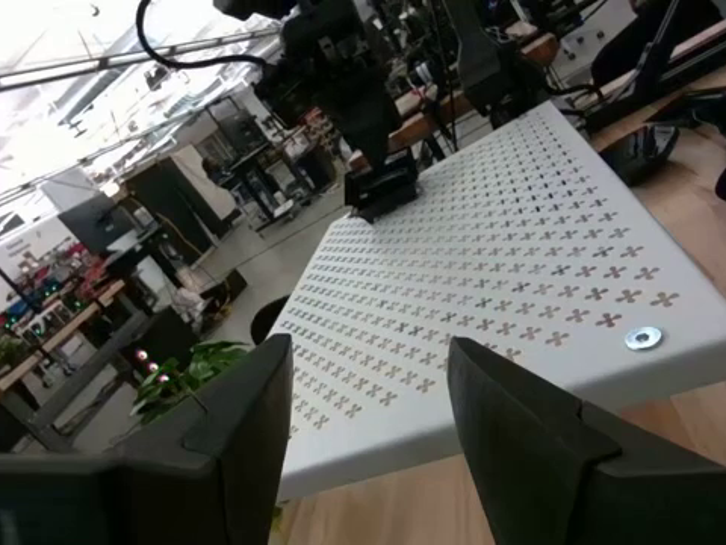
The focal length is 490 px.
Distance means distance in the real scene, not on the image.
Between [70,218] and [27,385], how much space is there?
1230mm

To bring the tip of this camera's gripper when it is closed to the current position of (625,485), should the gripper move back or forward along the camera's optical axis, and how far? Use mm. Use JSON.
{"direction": "back", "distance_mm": 55}

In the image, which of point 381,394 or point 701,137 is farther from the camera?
point 701,137

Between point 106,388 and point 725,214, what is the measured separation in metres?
3.464

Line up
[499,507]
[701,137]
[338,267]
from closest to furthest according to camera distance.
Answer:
[499,507]
[338,267]
[701,137]

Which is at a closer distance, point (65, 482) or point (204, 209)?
point (65, 482)

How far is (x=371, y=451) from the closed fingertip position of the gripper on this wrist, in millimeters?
113

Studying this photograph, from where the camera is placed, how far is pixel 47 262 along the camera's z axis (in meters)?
3.342

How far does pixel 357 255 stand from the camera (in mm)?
383

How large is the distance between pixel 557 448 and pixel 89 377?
10.952 ft

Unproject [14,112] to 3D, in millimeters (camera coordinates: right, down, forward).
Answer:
(-2786, -1277, 3725)

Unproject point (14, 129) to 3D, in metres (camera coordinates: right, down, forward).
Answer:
(-2.818, -1.157, 3.767)

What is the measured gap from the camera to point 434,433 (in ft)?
0.637

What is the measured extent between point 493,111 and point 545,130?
352 millimetres

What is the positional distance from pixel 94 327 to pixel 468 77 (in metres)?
3.192

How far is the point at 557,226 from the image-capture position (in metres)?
0.249

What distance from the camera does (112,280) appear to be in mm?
3399

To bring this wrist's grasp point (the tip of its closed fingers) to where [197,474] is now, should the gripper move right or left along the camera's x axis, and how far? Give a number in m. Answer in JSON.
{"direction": "left", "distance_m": 0.020}

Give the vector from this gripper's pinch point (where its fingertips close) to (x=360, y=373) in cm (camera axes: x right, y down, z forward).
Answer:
(-0.5, 3.3, 15.1)

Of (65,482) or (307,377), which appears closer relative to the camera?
(65,482)

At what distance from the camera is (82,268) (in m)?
3.401

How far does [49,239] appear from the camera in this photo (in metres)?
3.489

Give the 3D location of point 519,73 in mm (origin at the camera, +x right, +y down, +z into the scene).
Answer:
(204, -261, 654)

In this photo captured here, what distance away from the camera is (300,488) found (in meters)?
0.231

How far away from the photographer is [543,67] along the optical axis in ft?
2.241

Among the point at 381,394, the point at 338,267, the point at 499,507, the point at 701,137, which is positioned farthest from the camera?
the point at 701,137

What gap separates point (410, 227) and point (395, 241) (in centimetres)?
1.6
